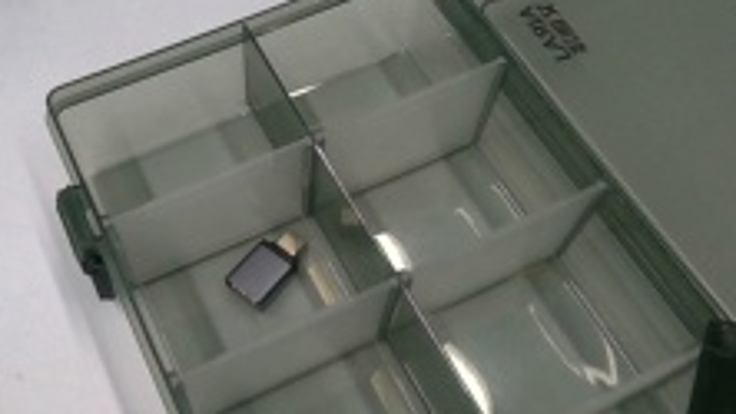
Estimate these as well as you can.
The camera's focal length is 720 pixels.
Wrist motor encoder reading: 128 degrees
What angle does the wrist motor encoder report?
128 degrees

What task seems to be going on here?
Small parts seem to be being put into or taken out of a storage container.

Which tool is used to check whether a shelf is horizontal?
A spirit level

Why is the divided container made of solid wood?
It isn't wood; the container looks like see-through plastic.

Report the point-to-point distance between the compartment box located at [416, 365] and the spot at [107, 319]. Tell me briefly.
Estimated: 96 mm.

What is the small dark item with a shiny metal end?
A small USB-style adapter

